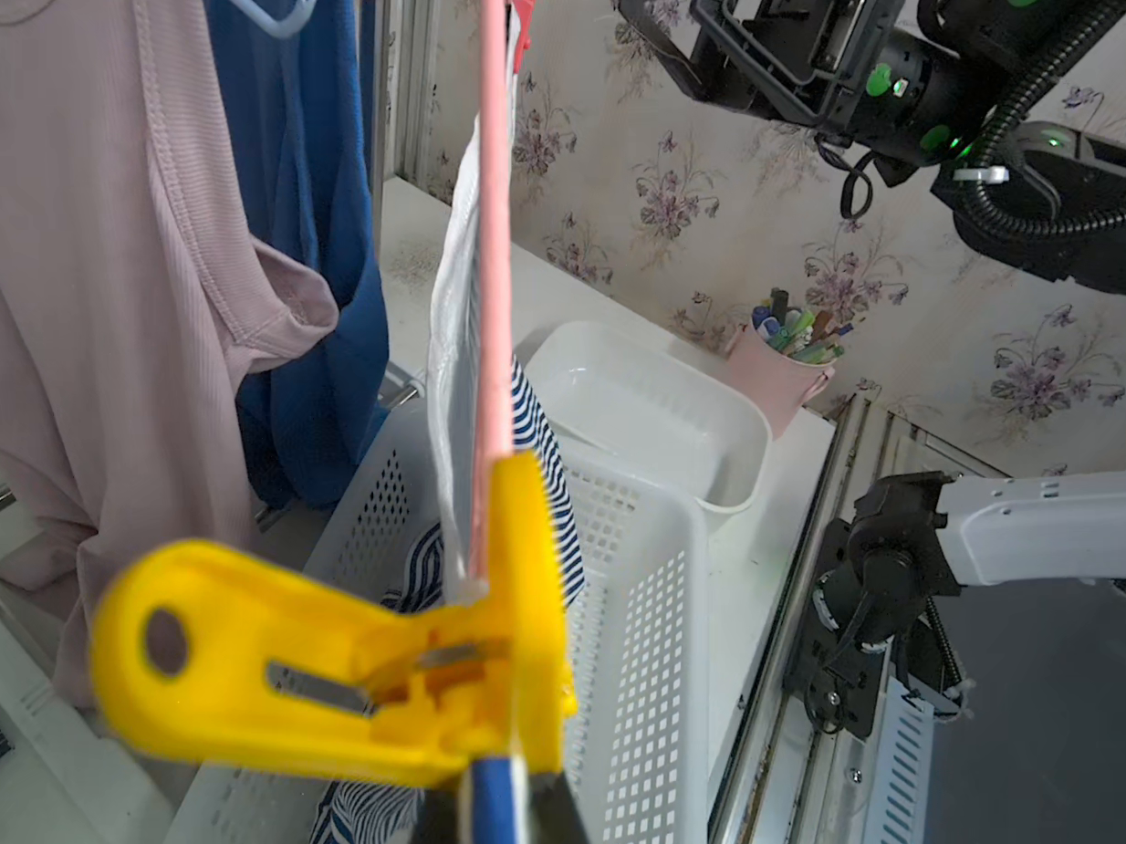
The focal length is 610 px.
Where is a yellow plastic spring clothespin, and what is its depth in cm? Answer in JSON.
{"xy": [466, 677], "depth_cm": 6.9}
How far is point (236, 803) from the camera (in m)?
0.330
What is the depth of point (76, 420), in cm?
35.2
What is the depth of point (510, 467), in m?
0.080
